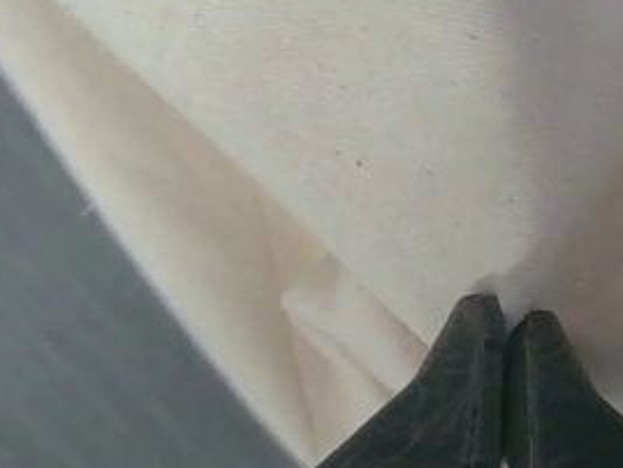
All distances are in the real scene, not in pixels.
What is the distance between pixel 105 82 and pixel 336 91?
0.097m

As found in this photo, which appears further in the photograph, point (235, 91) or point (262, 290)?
point (262, 290)

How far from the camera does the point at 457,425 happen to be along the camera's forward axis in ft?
0.311

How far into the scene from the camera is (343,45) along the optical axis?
0.593 ft

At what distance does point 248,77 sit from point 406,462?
11.6 cm

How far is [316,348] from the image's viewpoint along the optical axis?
0.261 meters

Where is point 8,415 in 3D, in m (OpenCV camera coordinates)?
(-0.086, 0.053, 0.318)

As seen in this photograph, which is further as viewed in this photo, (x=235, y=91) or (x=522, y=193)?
(x=235, y=91)

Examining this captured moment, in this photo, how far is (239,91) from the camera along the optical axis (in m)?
0.193

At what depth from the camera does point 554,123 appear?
0.546 feet

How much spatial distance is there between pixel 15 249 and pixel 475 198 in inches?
6.46

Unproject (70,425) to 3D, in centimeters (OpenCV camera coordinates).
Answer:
(-6.7, 5.5, 31.2)

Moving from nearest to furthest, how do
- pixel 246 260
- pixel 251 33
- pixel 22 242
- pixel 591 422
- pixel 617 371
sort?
pixel 591 422 → pixel 617 371 → pixel 251 33 → pixel 246 260 → pixel 22 242

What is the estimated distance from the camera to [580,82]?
0.546ft

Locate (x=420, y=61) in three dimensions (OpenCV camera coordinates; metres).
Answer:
(0.019, -0.030, 0.174)

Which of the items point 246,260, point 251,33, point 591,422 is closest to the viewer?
point 591,422

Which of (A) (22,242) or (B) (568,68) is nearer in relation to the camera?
(B) (568,68)

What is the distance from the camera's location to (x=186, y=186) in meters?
0.264

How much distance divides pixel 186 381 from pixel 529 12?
0.163 m

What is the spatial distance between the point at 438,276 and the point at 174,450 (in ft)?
0.484

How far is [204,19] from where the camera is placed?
0.629 feet

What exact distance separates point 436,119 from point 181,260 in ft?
0.369

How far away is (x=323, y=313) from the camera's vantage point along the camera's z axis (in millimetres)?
250
